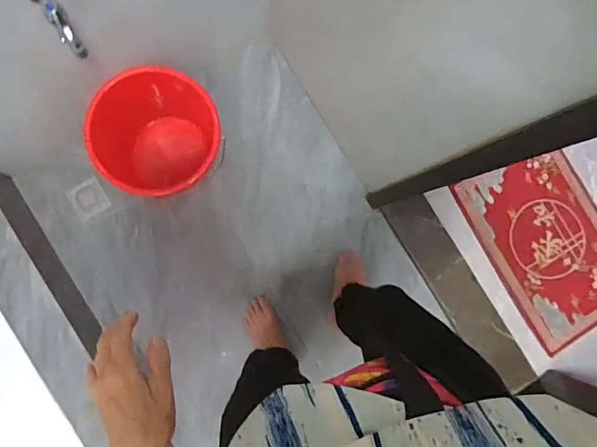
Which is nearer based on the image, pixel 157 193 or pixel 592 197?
pixel 157 193

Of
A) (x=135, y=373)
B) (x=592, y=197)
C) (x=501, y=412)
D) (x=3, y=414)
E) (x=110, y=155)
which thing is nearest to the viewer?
(x=501, y=412)

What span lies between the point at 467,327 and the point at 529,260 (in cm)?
28.1

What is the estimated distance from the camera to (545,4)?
54.8cm

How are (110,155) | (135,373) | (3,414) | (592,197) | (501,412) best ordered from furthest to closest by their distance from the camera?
(592,197) → (3,414) → (110,155) → (135,373) → (501,412)

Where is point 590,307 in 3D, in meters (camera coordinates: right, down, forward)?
(0.881, 0.254, 1.359)

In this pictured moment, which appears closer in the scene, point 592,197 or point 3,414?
point 3,414

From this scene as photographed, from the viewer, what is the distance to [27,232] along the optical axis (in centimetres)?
108.4

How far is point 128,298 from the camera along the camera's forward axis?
1.239m

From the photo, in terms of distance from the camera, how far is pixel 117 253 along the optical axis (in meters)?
1.240

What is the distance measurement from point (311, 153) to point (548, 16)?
798 millimetres

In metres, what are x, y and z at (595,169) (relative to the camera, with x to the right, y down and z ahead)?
(0.930, -0.172, 1.409)

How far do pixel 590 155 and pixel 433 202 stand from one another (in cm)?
53.8

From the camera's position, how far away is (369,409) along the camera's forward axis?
1.124 ft

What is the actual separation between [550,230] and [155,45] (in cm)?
124.8

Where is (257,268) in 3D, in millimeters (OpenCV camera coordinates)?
(-121, 130, 1251)

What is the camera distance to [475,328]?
1.333 meters

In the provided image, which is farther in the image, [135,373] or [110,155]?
[110,155]

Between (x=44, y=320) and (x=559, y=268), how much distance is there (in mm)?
1450

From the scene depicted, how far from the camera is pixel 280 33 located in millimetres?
1177

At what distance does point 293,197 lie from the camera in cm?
130.4

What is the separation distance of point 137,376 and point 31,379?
1.057 metres

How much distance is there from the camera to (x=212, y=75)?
3.841ft
